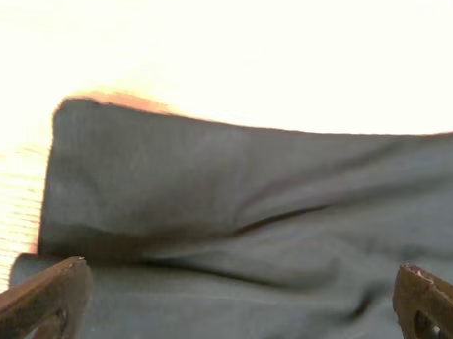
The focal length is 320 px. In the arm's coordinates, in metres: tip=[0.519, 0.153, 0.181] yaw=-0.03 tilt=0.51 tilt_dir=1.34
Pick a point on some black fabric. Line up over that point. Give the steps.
Black fabric: at (246, 229)
Going straight down, the gripper lands at: (218, 209)
Offset right in the picture ≈ 0.026 m
Offset up in the picture ≈ -0.017 m
Picture right, in the arm's axes = (cos(yaw), sin(yaw)) = (cos(-0.03), sin(-0.03)) = (1.000, -0.030)
Picture up, in the arm's axes = (-sin(yaw), cos(yaw)) = (0.030, 1.000)
Move = offset right × picture right + offset up × picture up = 0.026 × (1.000, -0.030) + (-0.017) × (0.030, 1.000) = (0.025, -0.018) m
New position = tip + move = (0.519, 0.153) + (0.025, -0.018) = (0.544, 0.135) m
Length of the move = √(0.025² + (-0.018)²) = 0.031 m
Lined up before moving (within 0.02 m)? 0.031 ≥ 0.02, so no
